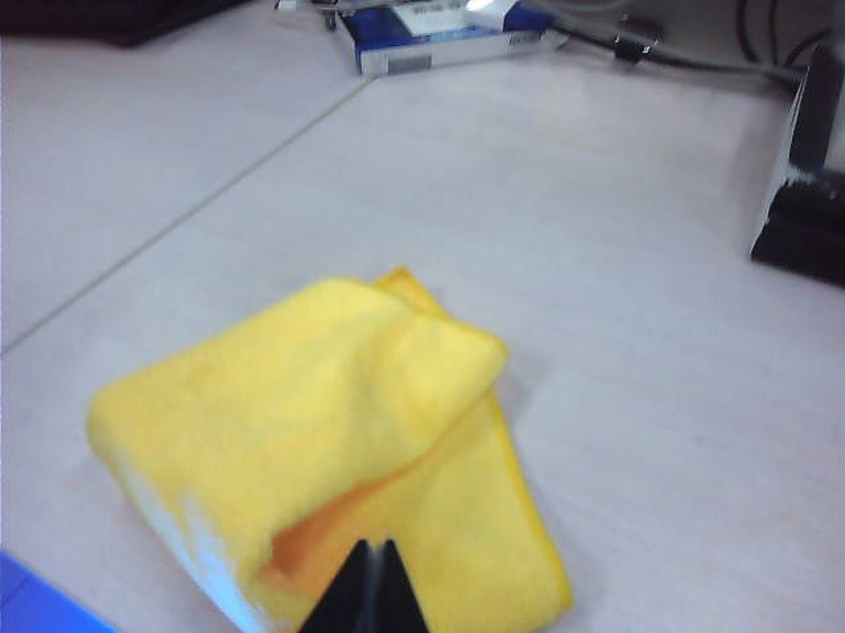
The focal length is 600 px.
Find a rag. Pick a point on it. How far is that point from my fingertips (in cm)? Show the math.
Where the fingertips would meet: pixel (373, 548), depth: about 9.6 cm
Rag: pixel (329, 435), depth: about 21.0 cm
Forward = object depth - fingertip depth = 21.0 - 9.6 = 11.4 cm
Right of the fingertips: about -2.6 cm
Down from the fingertips: about 0.5 cm
Total distance = sqrt(forward^2 + right^2 + down^2) = sqrt(11.4^2 + (-2.6)^2 + 0.5^2) = 11.7 cm
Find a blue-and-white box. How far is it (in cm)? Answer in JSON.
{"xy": [441, 36], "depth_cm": 53.2}
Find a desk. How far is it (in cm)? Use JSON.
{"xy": [633, 263], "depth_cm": 35.3}
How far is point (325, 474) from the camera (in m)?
0.198
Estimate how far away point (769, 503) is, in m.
0.247
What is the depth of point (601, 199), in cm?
39.9
